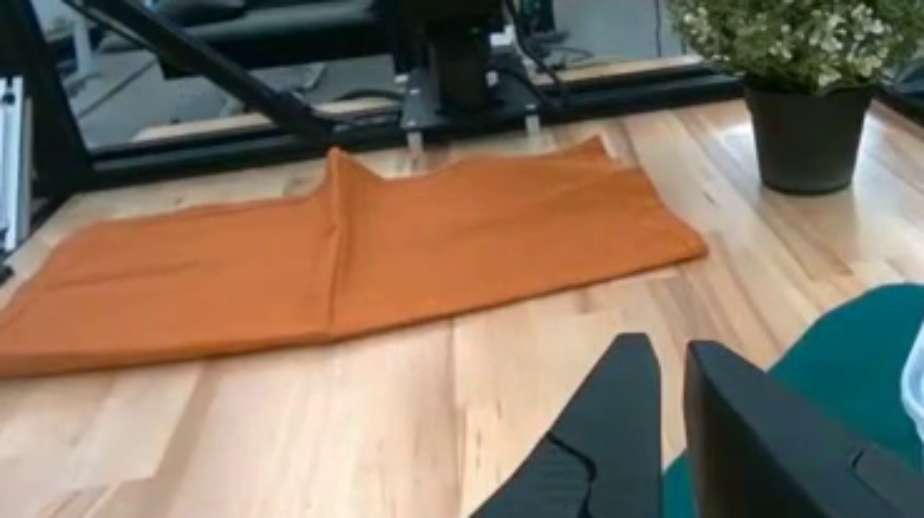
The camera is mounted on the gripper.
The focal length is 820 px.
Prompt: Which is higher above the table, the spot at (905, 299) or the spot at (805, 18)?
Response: spot at (805, 18)

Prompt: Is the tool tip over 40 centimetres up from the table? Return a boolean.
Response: False

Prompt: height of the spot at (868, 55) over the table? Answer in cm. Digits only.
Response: 11.5

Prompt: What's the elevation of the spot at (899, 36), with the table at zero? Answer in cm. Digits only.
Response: 12.1

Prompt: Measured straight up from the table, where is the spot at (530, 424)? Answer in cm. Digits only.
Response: 0.0

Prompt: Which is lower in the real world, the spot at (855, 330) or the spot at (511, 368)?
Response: spot at (511, 368)

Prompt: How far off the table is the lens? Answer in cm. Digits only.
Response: 25.3

